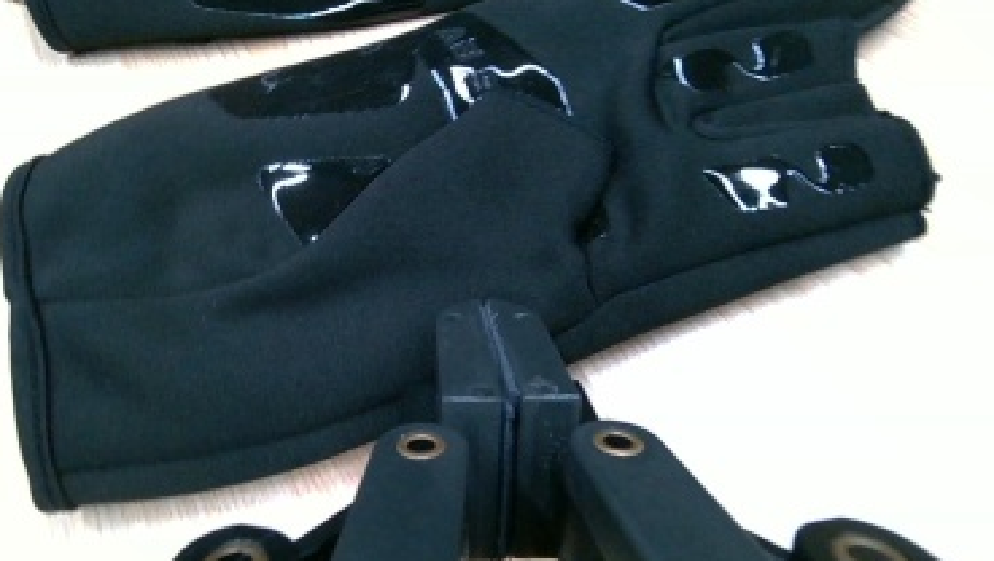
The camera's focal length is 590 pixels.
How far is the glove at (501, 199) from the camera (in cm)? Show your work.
Real span ≈ 22.2 cm
Endpoints: (14, 353), (857, 87)
Span in pixels = √((857 - 14)² + (353 - 87)²) = 884 px
Distance = focal length × real span / span in pixels = 590 × 22.2 / 884 = 14.8 cm
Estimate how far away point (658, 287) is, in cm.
13.6
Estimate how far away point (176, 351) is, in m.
0.11
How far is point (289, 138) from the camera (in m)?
0.15
